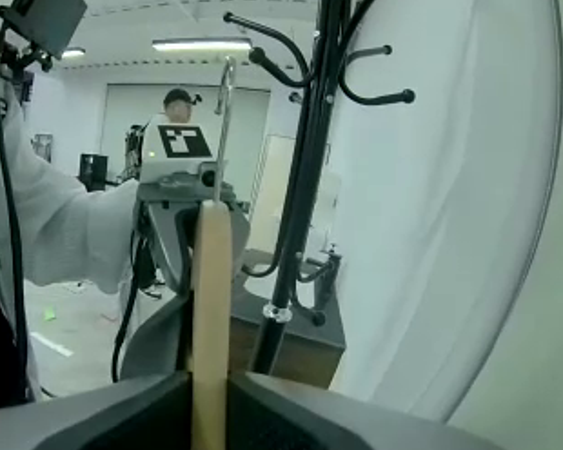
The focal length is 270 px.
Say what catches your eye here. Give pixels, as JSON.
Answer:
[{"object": "bar", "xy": [209, 363]}, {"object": "coat rack", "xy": [325, 107]}]

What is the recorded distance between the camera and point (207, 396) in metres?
0.093

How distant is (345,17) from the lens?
0.381 metres

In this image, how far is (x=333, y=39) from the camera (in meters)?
0.374

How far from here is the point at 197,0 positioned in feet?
8.235

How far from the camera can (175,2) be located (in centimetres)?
248.4

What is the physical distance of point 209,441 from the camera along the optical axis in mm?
87

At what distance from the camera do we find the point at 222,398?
0.094 metres
